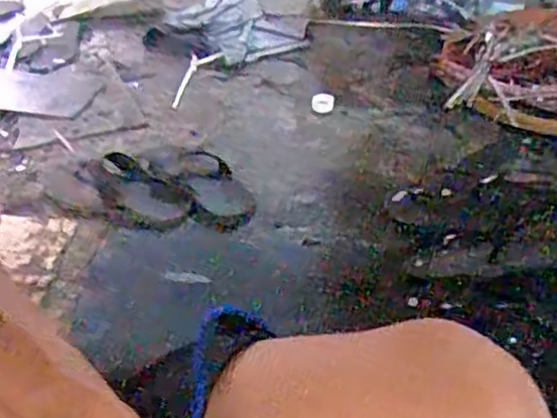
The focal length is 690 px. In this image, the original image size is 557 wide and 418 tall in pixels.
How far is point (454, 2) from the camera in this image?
1.42m

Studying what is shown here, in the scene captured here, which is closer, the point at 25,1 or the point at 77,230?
the point at 77,230

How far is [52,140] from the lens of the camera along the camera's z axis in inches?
47.64

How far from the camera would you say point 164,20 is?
1.54 metres

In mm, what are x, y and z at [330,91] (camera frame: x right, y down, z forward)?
(101, -227, 1330)

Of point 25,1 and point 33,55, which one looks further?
point 25,1

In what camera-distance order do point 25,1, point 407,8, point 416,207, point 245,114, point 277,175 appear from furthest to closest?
point 25,1, point 407,8, point 245,114, point 277,175, point 416,207

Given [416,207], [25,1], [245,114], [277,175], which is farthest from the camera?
[25,1]

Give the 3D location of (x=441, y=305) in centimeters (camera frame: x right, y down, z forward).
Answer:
(22.5, 13.4, 95.5)

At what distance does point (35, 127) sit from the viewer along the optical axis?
1223 mm

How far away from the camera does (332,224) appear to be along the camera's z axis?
1024 mm

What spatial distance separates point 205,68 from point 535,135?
65.9cm

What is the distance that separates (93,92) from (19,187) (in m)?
0.36

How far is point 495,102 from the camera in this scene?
120.6 centimetres

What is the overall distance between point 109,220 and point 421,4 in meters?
0.81

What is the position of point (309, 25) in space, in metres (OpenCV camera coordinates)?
(0.066, -0.386, 1.456)

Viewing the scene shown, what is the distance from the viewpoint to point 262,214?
1043 millimetres

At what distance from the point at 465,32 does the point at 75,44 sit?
0.83 metres

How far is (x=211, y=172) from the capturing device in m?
1.08

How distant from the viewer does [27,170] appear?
3.735 ft

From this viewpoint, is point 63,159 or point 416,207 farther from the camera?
point 63,159

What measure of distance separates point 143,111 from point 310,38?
397mm

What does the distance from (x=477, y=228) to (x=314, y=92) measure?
0.50 meters
